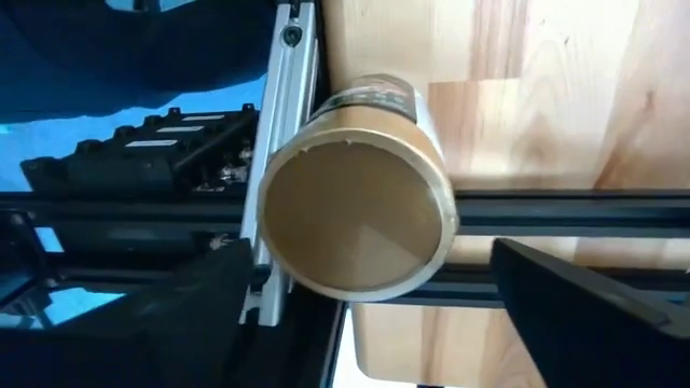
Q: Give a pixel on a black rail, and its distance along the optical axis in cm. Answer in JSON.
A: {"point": [561, 210], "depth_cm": 18.9}
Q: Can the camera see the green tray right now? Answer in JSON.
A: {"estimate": false}
